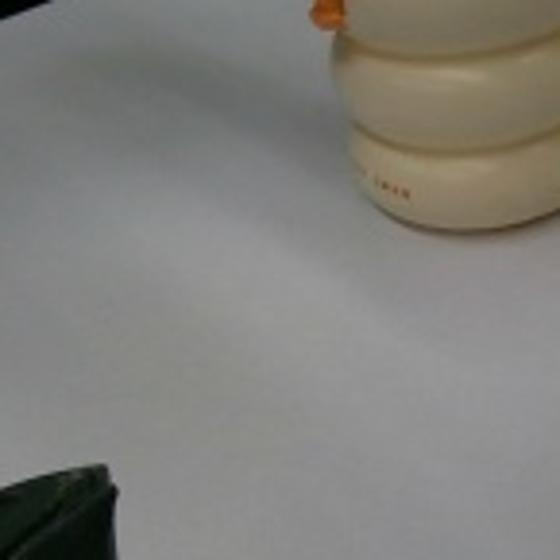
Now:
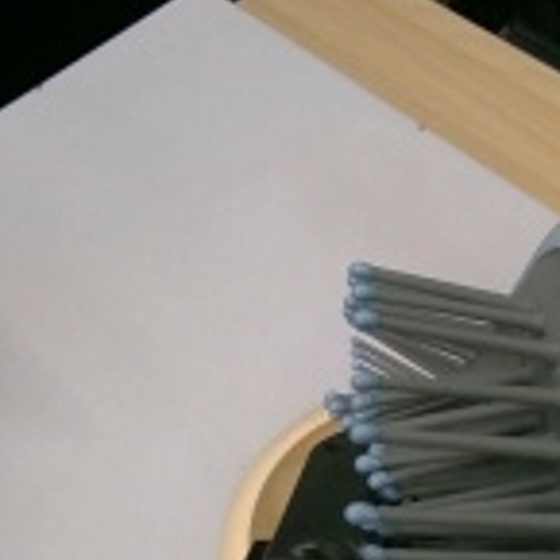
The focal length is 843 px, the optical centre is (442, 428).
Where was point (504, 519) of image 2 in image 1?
out of view
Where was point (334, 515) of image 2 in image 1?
on the gripper
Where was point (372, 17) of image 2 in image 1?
out of view
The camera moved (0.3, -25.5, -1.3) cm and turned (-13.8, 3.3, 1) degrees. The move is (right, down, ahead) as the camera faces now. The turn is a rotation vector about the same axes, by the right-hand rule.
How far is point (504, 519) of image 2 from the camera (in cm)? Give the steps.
Same point in image 1: out of view, so can't triangulate
Depth by eye ≈ 7.5 cm
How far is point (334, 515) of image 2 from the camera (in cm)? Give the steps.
Same point in image 1: it moves with the camera, so can't triangulate
Depth by eye ≈ 8.5 cm
